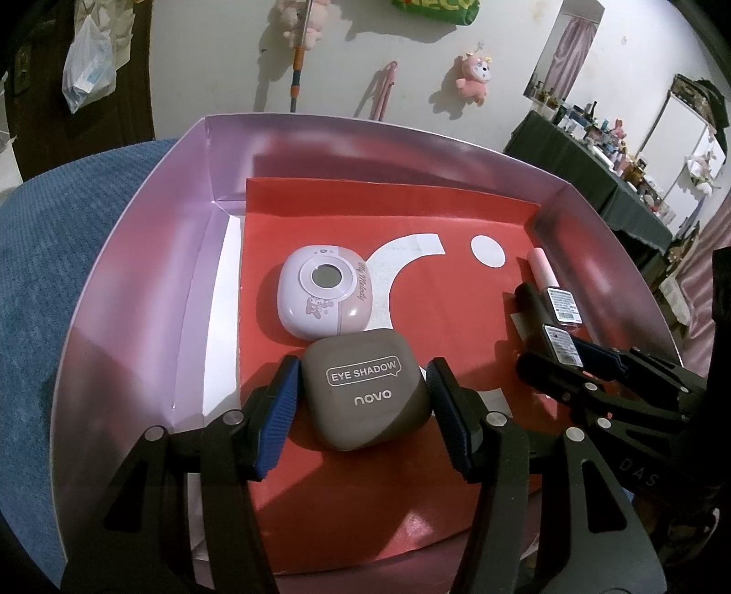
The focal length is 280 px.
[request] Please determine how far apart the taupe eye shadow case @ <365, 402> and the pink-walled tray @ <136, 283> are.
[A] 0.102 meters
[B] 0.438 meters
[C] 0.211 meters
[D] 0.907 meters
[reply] A
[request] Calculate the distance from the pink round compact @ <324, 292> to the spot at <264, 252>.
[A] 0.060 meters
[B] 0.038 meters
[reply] A
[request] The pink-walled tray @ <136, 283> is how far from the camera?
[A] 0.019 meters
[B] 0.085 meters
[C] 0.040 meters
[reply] B
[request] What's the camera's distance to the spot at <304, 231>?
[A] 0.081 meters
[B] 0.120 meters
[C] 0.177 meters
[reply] C
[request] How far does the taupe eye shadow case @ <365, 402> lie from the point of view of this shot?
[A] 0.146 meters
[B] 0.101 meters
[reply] B
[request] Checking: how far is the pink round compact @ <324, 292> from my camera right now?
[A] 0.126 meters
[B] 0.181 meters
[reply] A
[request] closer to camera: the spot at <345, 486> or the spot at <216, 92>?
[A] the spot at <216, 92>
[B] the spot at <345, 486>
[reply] B
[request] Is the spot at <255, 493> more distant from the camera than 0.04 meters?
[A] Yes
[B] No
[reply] A
